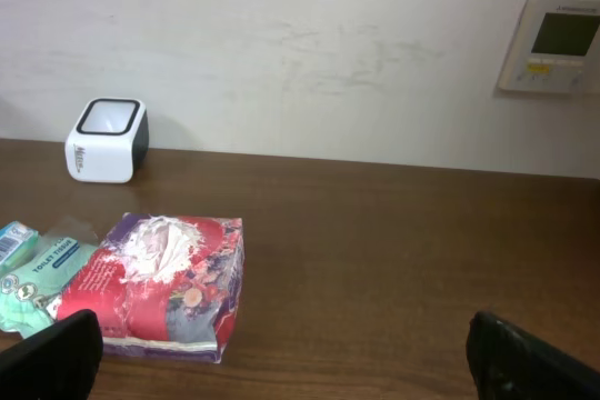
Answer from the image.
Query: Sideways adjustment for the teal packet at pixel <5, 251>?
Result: left 23.1 cm
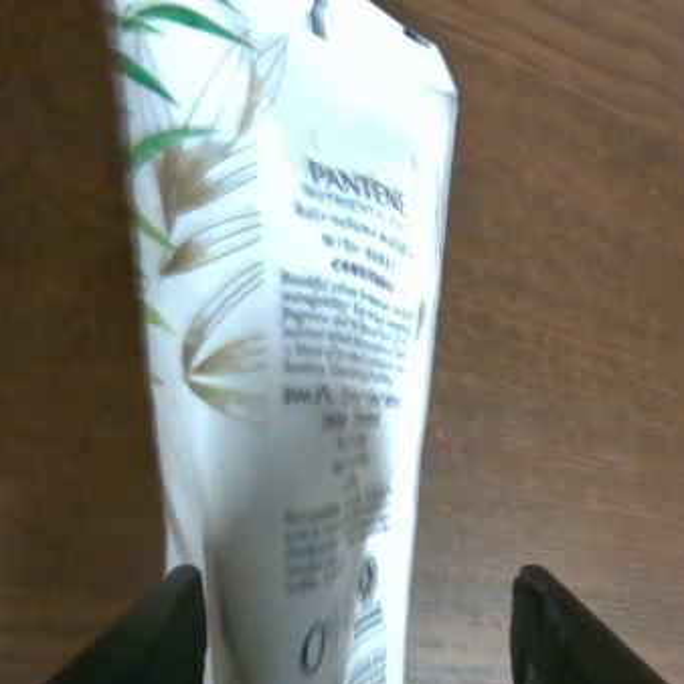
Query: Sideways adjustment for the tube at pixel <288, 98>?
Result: left 1.1 cm
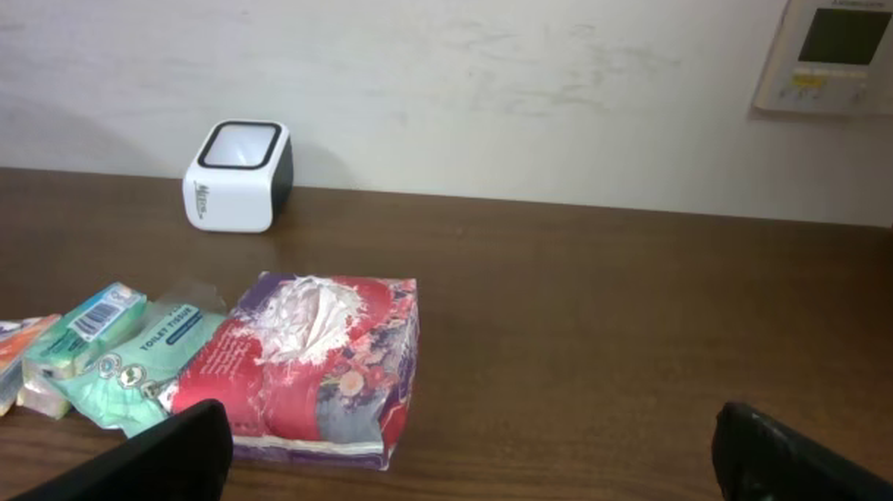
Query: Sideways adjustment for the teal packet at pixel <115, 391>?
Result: left 19.3 cm
